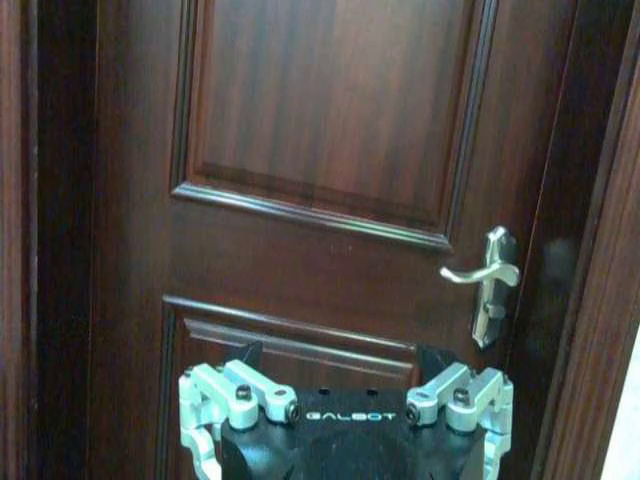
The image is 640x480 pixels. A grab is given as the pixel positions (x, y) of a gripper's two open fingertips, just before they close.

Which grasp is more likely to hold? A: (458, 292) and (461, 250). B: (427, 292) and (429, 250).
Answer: A

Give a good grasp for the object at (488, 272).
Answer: [[469, 285], [473, 253]]

